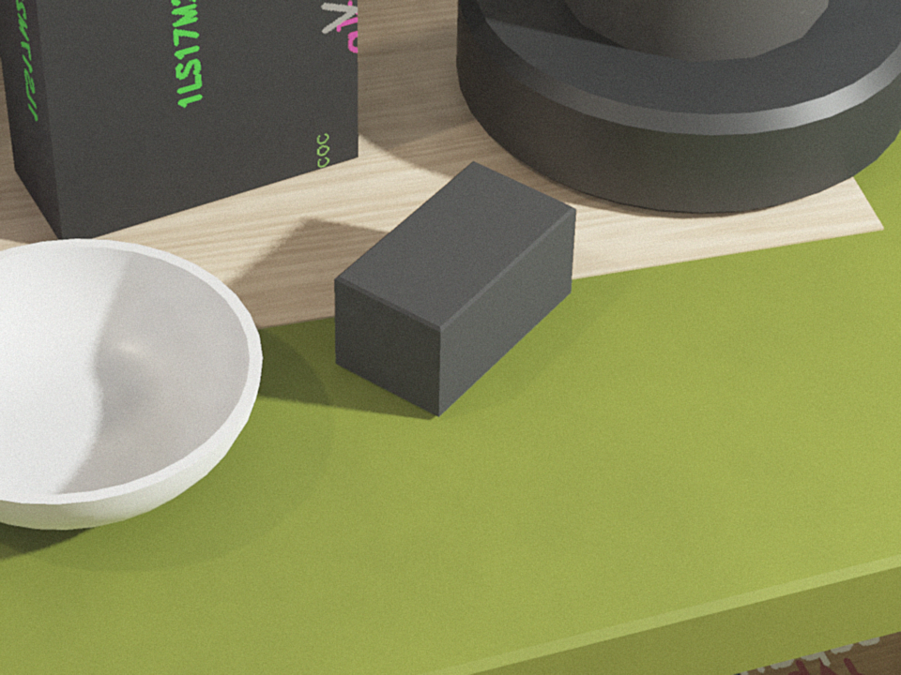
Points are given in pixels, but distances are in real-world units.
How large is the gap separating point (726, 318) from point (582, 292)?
40mm

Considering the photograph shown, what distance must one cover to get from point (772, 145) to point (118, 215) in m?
0.18

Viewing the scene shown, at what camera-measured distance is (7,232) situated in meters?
0.69

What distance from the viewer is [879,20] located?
0.71 m

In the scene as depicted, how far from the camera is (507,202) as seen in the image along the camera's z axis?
658mm

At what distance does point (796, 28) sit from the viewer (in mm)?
704

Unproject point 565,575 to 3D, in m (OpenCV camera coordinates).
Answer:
(0.028, 0.057, 0.603)

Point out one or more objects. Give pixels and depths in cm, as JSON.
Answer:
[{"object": "box", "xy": [454, 287], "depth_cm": 63.2}]

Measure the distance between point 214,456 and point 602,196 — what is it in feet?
0.53

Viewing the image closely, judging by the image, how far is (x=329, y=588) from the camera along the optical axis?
0.60 m

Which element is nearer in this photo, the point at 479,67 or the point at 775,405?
the point at 775,405

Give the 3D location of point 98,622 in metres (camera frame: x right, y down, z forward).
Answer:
(-0.083, 0.067, 0.589)

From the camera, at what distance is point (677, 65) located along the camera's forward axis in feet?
2.29

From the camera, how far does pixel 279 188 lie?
2.327 ft

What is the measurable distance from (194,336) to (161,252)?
0.02m

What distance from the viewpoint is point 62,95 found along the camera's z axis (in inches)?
25.78

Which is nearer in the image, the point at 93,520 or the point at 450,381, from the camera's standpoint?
the point at 93,520

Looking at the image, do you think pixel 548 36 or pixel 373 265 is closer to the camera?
pixel 373 265
